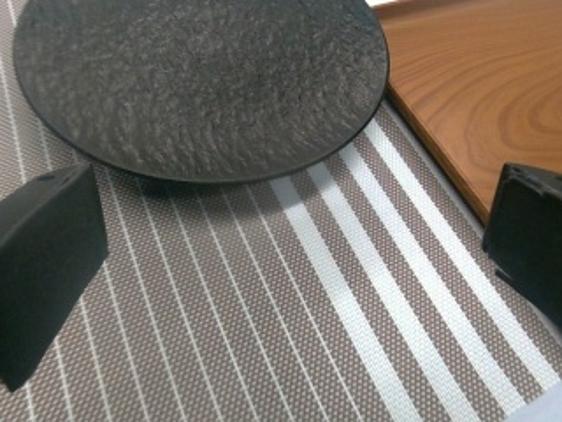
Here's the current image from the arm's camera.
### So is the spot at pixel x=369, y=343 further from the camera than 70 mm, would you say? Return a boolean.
true

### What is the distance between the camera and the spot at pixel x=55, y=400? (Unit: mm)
139 mm

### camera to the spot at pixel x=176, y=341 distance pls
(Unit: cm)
15.6 cm

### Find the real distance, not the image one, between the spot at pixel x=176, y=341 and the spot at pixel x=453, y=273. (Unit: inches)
5.3 in

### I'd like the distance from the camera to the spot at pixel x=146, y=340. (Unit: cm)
15.4 cm

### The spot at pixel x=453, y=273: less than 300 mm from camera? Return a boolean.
true

